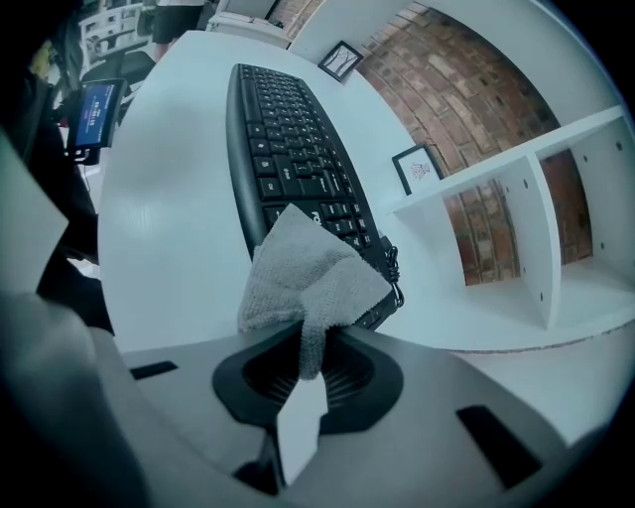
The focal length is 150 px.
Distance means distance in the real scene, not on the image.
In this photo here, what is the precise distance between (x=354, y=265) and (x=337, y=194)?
0.089 meters

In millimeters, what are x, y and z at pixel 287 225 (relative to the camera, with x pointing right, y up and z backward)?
(-26, 21, -130)

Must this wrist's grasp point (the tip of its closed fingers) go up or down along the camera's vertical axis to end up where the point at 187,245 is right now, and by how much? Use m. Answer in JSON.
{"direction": "up", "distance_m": 0.056}

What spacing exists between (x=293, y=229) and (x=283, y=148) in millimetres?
89

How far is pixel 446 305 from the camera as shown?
318 millimetres

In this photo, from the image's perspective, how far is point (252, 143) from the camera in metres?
0.120

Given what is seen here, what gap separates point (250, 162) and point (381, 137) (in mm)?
492

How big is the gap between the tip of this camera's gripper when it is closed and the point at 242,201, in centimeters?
10.6

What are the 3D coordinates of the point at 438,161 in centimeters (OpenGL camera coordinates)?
(39.1, 28.2, -36.2)

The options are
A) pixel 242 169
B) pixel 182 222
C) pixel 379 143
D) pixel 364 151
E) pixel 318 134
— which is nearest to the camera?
pixel 182 222

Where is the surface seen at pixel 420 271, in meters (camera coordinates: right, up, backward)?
(0.224, -0.048, -0.284)

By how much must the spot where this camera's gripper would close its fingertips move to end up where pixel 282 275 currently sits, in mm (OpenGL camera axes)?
(-21, 32, -13)

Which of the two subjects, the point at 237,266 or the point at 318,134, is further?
the point at 318,134

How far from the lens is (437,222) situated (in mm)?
363

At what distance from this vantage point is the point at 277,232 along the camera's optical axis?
125mm

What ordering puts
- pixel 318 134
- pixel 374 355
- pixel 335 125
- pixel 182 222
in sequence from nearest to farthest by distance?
pixel 374 355, pixel 182 222, pixel 318 134, pixel 335 125

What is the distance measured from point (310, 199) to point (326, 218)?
0.080 feet

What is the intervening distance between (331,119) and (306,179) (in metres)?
0.221

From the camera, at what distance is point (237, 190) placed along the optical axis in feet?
0.376

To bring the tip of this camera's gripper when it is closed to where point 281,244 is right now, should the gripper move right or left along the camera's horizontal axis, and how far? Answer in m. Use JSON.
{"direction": "left", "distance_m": 0.023}

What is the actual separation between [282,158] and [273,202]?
5.2 centimetres

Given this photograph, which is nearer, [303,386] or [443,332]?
[303,386]

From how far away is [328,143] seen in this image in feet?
0.582

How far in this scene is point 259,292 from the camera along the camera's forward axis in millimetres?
114

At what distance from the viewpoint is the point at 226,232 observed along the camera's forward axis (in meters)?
0.110

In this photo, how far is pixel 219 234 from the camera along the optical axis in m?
0.107

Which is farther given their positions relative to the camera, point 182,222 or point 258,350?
point 182,222
